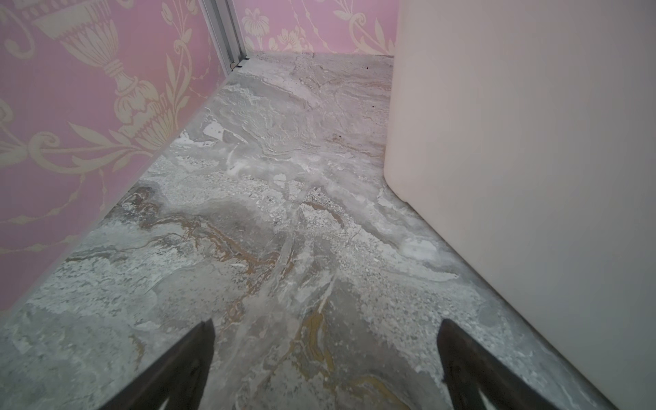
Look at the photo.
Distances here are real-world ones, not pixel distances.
The spot at (517,139) and the spot at (190,100) sit about 41cm from each other.
The vector from the spot at (554,138) to the spot at (282,42) has a length of 44cm.
The range from the camera to the spot at (554,138) is 8cm.
Of the two, the spot at (190,100) and the spot at (452,263), the one nearest the camera is the spot at (452,263).
The distance from the camera to the spot at (517,139) is 9cm.
Measured point to point, the spot at (452,263) and the spot at (62,241) are 35cm apart.
The spot at (62,241) lies at roughly 23cm from the camera.
